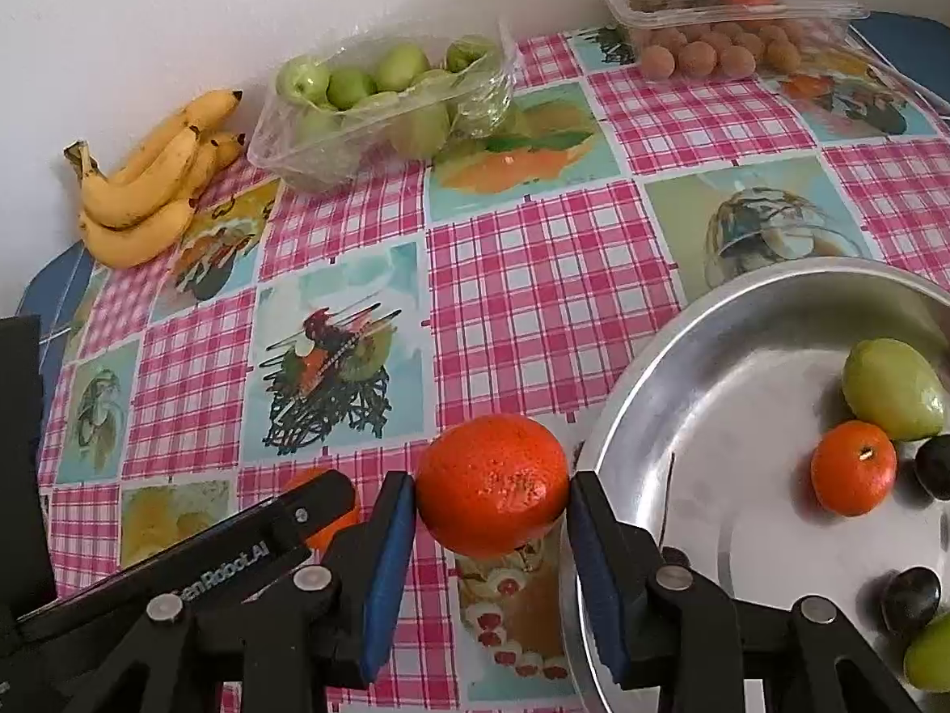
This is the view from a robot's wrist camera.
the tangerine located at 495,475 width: 37 millimetres
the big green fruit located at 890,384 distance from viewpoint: 143 millimetres
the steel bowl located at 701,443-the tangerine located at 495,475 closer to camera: The tangerine
